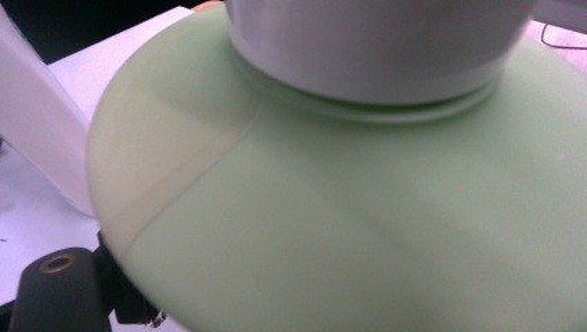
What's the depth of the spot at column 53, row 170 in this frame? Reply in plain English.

The depth of the spot at column 53, row 170 is 22.1 cm.

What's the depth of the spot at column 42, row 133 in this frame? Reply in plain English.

The depth of the spot at column 42, row 133 is 20.1 cm.

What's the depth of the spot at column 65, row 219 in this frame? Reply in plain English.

The depth of the spot at column 65, row 219 is 27.1 cm.

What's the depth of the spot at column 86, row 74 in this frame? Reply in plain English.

The depth of the spot at column 86, row 74 is 40.7 cm.

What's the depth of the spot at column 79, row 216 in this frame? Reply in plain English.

The depth of the spot at column 79, row 216 is 27.3 cm.

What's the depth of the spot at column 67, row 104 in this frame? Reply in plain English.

The depth of the spot at column 67, row 104 is 21.1 cm.

